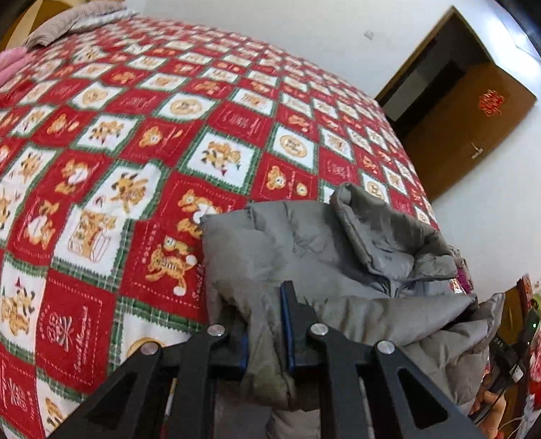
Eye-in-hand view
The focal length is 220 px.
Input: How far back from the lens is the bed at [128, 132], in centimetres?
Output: About 25.6 centimetres.
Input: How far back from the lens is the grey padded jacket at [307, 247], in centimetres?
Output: About 22.8 centimetres.
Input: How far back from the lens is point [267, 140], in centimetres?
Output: About 36.0 centimetres.
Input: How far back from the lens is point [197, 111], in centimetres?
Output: About 33.7 centimetres.
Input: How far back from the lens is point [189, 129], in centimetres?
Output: About 30.3 centimetres.
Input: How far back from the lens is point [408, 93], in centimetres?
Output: About 306.6 centimetres.
